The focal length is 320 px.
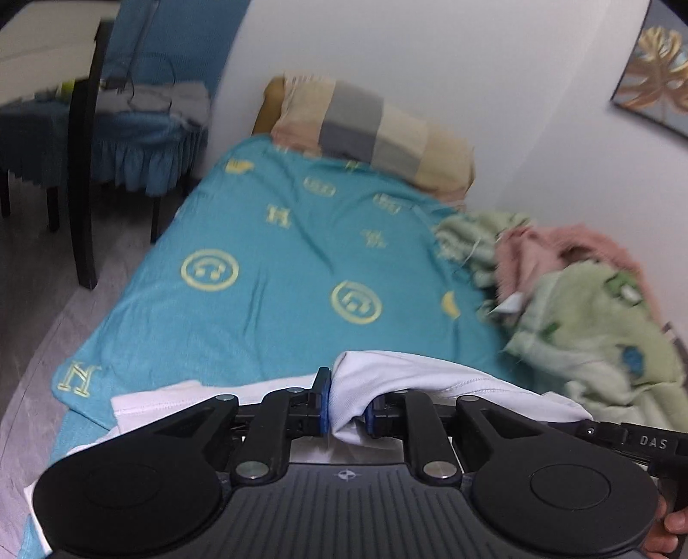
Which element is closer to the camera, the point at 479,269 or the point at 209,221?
the point at 209,221

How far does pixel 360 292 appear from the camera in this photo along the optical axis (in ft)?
1.544

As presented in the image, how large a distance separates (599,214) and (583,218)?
0.237 ft

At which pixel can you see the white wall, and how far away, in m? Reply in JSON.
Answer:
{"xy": [494, 86], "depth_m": 1.003}

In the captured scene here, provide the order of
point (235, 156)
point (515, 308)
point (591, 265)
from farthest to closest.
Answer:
1. point (235, 156)
2. point (515, 308)
3. point (591, 265)

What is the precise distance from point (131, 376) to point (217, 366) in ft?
0.289

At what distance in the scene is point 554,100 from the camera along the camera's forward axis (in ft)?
3.329

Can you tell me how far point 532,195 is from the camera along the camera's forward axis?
3.821 ft

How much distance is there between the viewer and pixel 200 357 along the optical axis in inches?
11.42

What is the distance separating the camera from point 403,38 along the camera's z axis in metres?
0.887

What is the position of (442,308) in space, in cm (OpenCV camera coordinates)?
(15.9, 1.4, 52.6)

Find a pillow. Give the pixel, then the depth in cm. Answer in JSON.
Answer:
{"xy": [374, 128], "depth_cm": 90.5}

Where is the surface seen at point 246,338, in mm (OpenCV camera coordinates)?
(-108, 41, 331)

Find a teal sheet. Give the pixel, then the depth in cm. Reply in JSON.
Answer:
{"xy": [275, 275], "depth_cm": 42.4}

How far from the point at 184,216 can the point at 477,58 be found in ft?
4.011

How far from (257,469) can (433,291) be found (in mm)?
530

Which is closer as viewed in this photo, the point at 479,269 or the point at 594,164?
the point at 479,269

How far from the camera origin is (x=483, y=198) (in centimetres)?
133.0

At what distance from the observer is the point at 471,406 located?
3.50 inches

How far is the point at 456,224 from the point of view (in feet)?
2.675
